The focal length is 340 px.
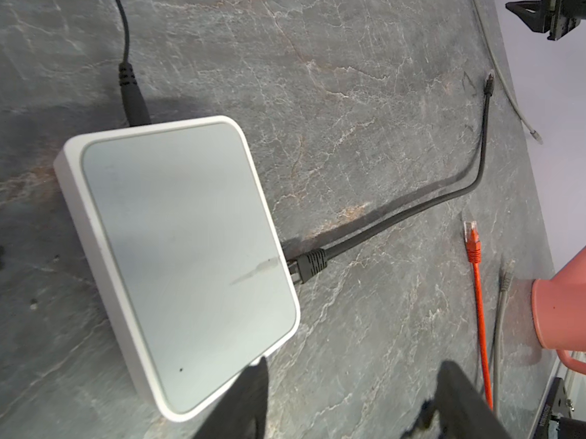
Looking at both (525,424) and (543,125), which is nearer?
(525,424)

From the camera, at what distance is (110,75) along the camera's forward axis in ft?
0.518

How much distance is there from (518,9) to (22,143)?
59.1cm

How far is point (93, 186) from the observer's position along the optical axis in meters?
0.131

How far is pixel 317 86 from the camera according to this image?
238mm

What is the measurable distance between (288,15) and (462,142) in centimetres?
26.4

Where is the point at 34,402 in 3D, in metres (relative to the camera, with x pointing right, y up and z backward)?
(-0.084, -0.056, -0.135)

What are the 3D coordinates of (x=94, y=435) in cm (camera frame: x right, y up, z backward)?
(-7.0, -7.2, -14.4)

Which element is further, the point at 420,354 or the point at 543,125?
the point at 543,125

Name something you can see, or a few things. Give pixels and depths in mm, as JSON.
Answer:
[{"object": "white switch", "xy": [177, 258], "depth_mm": 146}]

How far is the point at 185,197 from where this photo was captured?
150 millimetres

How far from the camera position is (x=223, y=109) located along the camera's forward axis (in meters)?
0.190

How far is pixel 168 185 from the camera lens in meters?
0.147

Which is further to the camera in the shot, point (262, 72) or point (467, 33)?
point (467, 33)

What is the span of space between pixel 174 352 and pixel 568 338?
525 mm

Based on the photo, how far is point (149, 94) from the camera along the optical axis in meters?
0.167

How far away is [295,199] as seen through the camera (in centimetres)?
21.4

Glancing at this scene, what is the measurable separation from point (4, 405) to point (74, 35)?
0.127 m
